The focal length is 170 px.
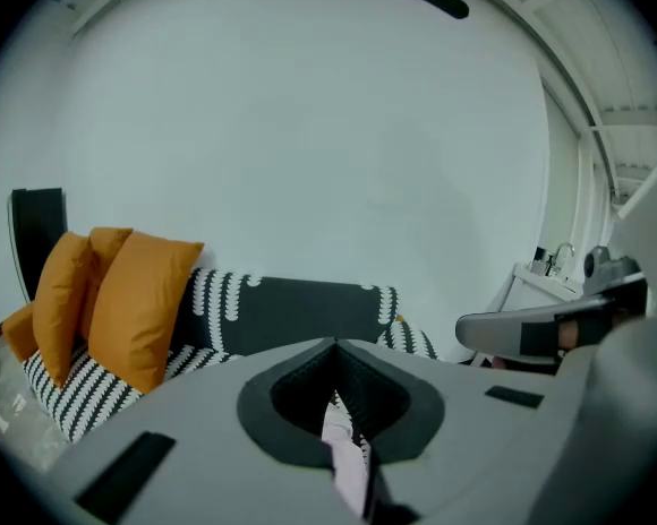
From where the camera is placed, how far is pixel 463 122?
0.45 m

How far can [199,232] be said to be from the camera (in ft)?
1.73

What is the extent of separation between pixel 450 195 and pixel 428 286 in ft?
1.30

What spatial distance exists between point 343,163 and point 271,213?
0.958 feet

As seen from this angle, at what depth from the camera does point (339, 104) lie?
1.424ft

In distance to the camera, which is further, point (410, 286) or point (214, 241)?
point (410, 286)

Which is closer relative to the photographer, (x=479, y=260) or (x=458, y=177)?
(x=458, y=177)

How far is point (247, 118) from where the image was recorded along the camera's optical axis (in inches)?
16.69

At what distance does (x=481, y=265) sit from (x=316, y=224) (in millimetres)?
817

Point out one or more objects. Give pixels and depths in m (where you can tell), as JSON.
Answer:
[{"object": "plain white wall", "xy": [307, 138], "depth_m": 0.470}, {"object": "bright orange cushions", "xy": [138, 307]}]

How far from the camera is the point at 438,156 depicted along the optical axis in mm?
512

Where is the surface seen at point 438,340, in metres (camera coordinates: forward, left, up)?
(0.760, -0.573, -0.412)

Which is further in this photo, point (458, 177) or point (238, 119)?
point (458, 177)

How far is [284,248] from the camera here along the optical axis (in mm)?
581

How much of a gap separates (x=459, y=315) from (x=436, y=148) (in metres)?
0.79

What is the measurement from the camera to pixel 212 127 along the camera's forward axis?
417 mm

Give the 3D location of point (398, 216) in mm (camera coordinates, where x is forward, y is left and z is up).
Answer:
(586, -255, 168)

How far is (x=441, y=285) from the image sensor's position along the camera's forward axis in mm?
684
